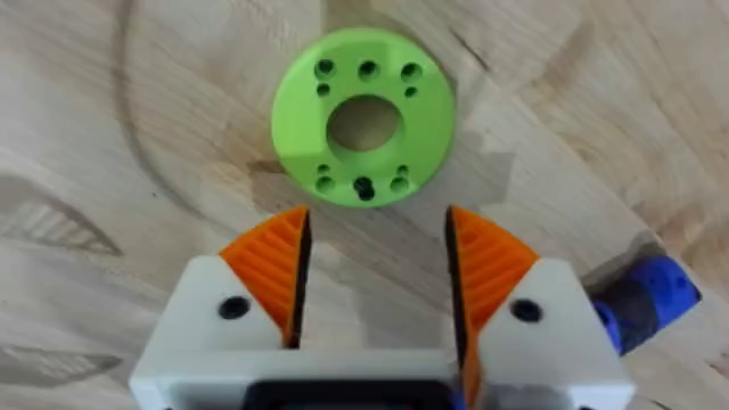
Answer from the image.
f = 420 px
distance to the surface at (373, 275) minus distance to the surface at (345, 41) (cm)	10
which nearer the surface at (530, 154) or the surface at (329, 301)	surface at (530, 154)
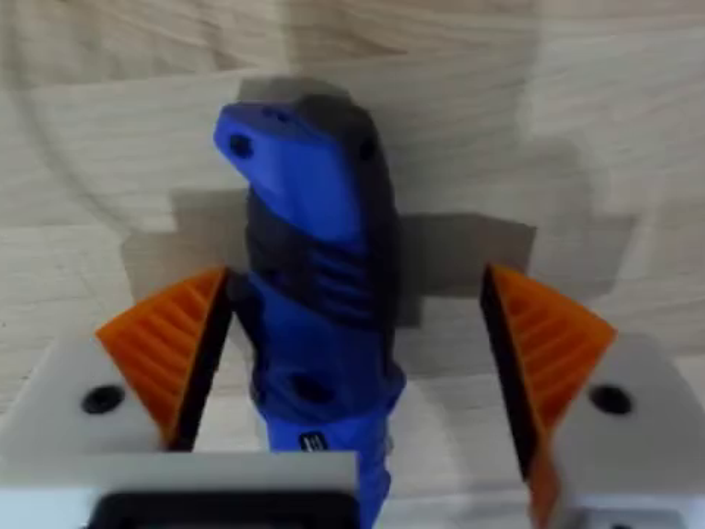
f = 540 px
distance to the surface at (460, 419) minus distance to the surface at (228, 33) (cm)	10
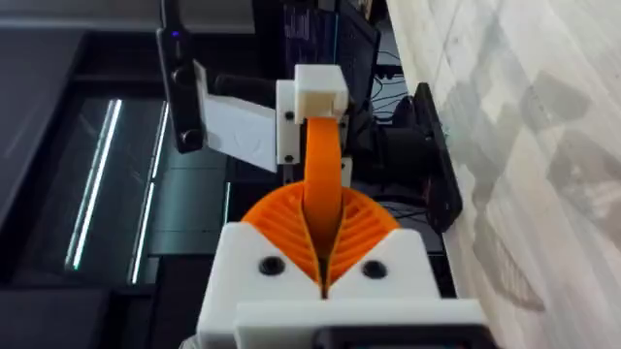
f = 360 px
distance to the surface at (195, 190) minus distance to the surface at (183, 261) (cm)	114
